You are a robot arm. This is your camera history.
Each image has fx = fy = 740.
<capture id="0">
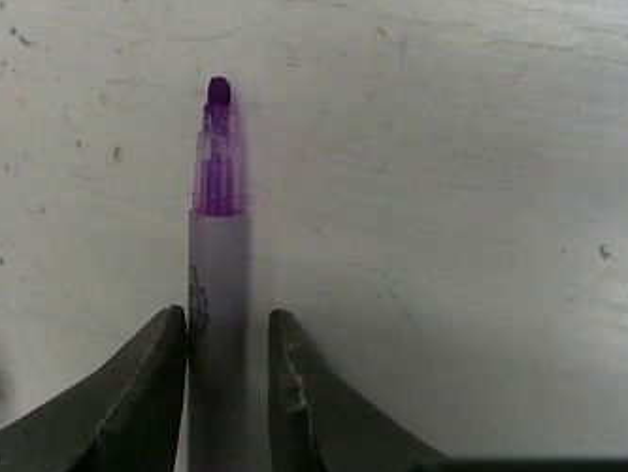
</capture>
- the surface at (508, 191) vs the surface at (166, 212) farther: the surface at (166, 212)
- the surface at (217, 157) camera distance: 14.3 cm
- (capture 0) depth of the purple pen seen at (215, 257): 14.5 cm
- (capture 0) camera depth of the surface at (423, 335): 14.2 cm
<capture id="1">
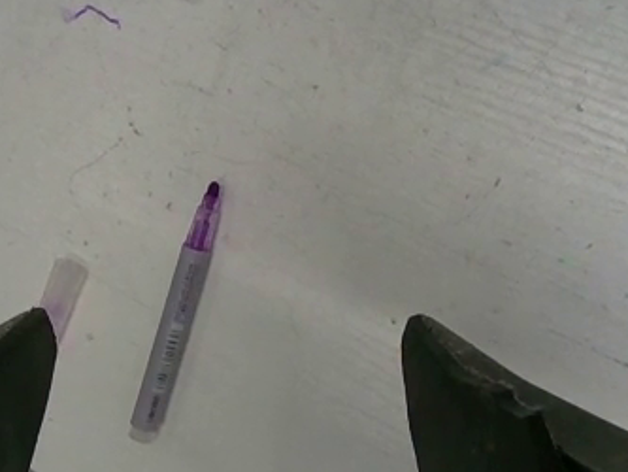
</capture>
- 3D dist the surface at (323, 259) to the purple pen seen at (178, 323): 6.0 cm
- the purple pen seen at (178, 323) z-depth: 27.6 cm
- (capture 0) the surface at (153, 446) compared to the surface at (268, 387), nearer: the surface at (153, 446)
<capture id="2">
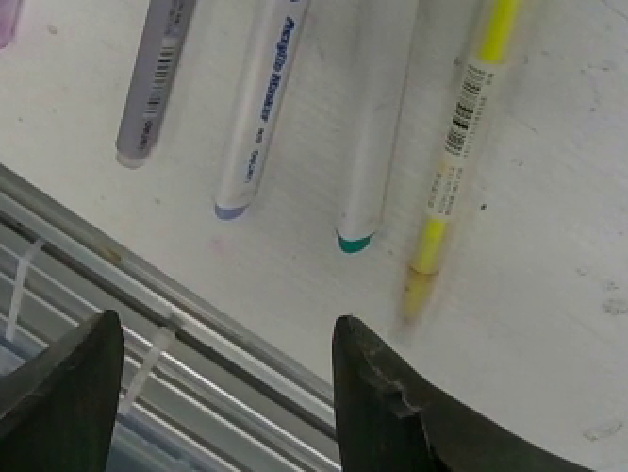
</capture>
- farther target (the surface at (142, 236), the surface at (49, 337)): the surface at (49, 337)
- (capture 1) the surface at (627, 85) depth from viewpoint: 23.4 cm
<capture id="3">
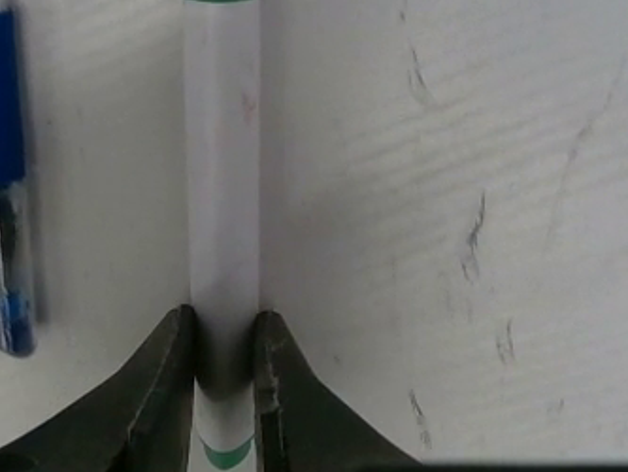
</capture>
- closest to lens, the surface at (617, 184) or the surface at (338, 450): the surface at (338, 450)
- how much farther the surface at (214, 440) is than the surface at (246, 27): 3.1 cm
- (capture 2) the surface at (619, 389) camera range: 23.4 cm
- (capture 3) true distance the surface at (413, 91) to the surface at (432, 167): 1.5 cm
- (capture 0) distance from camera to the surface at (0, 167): 16.2 cm
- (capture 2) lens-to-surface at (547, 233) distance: 21.1 cm
